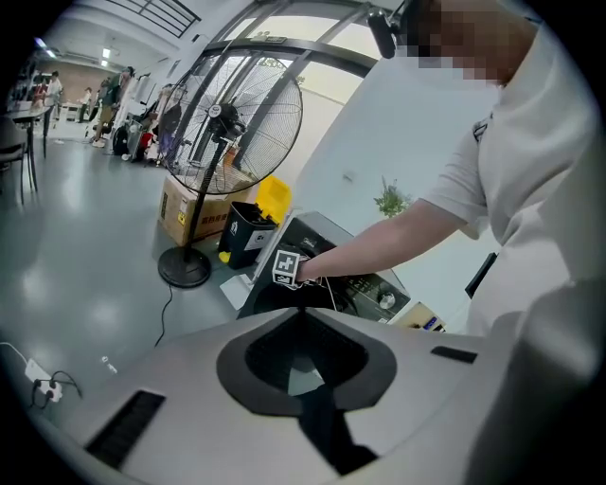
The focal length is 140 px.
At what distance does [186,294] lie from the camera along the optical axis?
788 millimetres

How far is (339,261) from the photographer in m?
0.33

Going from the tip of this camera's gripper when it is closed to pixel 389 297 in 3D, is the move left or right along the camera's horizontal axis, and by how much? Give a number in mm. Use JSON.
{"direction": "right", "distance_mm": 322}

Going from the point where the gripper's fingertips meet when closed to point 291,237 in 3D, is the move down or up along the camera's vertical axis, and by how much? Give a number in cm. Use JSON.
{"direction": "up", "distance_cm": 7.1}

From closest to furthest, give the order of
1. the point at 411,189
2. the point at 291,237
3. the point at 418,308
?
the point at 291,237, the point at 411,189, the point at 418,308

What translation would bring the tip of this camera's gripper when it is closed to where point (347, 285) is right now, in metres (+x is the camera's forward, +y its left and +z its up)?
(0.404, -0.159, -0.112)

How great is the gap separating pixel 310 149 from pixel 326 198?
0.49 meters

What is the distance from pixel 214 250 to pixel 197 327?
0.77m

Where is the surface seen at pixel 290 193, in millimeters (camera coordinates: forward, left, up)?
(1138, 110, 397)

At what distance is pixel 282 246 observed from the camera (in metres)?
0.56

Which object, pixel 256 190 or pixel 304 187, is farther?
pixel 256 190

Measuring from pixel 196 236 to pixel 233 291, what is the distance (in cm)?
61.2

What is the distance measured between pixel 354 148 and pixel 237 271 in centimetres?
149.4

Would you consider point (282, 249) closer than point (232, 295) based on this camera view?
Yes

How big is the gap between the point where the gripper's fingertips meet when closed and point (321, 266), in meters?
0.26

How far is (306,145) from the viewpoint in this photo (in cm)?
116.9

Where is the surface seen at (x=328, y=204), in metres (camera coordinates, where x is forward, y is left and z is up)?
(1.190, -0.209, 0.323)

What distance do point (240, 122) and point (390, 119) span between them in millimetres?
1185

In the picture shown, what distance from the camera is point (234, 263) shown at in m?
1.20

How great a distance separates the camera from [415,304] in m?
1.19

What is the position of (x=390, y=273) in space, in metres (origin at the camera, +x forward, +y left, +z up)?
(0.633, -0.428, -0.155)

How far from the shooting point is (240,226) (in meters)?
1.08

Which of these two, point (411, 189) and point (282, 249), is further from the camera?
point (411, 189)

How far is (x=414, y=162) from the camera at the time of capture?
0.91m

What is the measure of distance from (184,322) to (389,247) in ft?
3.54

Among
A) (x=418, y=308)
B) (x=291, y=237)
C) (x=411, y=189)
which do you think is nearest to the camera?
(x=291, y=237)

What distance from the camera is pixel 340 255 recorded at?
1.082 feet
